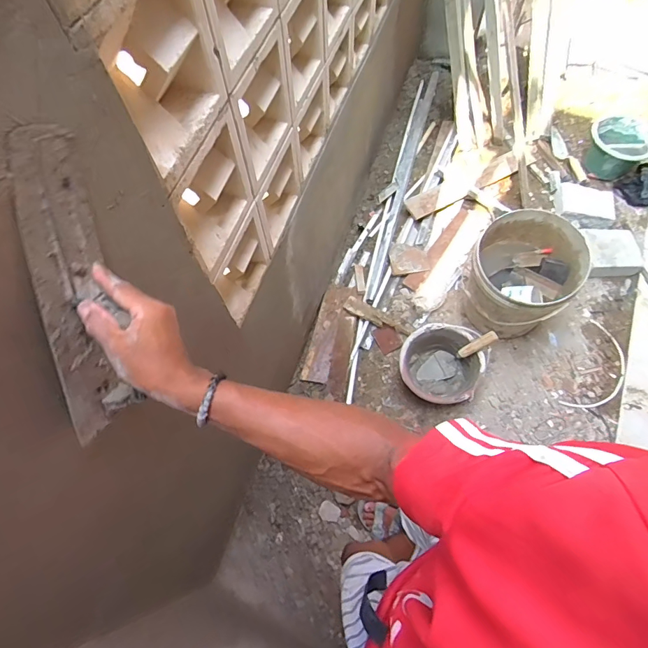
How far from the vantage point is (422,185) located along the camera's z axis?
5.532 feet

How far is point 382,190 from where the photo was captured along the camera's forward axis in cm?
166.4

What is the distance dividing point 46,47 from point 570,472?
45.6cm

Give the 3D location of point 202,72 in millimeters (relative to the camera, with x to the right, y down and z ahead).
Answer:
(-155, -320, 546)

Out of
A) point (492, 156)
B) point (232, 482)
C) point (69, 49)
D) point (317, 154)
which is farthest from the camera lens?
point (492, 156)

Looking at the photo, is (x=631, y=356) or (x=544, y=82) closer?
(x=631, y=356)

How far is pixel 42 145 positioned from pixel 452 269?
4.314ft

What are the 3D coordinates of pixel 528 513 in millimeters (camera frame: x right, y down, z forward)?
(103, 95, 215)

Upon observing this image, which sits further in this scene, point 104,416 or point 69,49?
point 104,416

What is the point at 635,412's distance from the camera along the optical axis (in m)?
1.30

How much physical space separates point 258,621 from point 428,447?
3.356 ft

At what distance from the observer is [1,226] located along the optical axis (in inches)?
12.93

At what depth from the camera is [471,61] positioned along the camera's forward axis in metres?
1.51

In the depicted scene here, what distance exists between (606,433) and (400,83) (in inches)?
61.93

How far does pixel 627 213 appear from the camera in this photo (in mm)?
1569

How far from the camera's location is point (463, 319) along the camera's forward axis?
1.48 metres

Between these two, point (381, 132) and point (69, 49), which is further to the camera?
point (381, 132)

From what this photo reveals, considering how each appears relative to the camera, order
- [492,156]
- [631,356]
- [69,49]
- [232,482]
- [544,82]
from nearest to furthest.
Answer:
1. [69,49]
2. [232,482]
3. [631,356]
4. [544,82]
5. [492,156]

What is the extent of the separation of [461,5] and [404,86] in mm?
563

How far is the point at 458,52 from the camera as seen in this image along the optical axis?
1453 mm

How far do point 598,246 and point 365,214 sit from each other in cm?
83.1

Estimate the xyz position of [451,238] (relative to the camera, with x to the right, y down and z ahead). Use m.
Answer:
(0.462, -0.313, 1.551)

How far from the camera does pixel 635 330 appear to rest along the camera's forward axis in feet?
4.58
